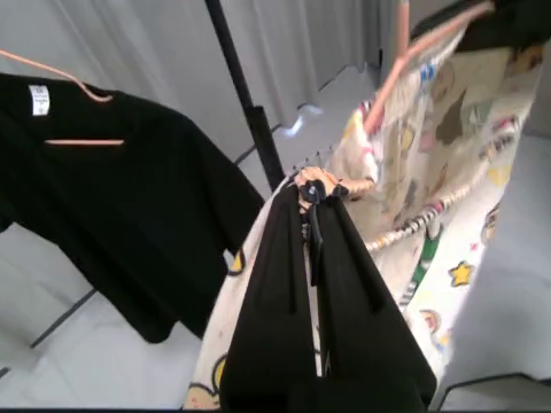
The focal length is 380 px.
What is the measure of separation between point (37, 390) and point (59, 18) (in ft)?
3.824

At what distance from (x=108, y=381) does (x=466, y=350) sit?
110.1 cm

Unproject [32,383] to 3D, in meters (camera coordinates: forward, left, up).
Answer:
(1.256, 0.828, -0.606)

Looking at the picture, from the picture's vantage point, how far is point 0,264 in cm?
116.0

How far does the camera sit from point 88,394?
119.6 centimetres

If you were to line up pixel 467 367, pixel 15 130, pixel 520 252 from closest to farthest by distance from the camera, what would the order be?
1. pixel 15 130
2. pixel 467 367
3. pixel 520 252

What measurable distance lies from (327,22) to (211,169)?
153.9 cm

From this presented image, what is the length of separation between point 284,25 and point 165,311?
4.097 ft

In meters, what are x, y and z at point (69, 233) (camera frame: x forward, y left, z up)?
(0.584, 0.324, -0.043)

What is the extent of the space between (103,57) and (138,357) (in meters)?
0.952

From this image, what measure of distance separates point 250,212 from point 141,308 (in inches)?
15.13

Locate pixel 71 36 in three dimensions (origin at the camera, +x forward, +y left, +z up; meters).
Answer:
(0.989, 0.543, 0.456)

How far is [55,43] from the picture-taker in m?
0.971

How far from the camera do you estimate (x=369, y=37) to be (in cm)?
186.9

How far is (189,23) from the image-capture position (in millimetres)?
1251

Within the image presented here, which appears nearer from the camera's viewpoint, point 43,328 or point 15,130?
point 15,130

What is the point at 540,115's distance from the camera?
4.609 feet

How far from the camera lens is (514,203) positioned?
4.217 ft

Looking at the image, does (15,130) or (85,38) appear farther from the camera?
(85,38)

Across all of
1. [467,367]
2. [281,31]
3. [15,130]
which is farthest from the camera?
[281,31]

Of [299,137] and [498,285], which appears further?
[299,137]

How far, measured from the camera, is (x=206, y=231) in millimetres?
572

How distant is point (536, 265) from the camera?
1135 millimetres
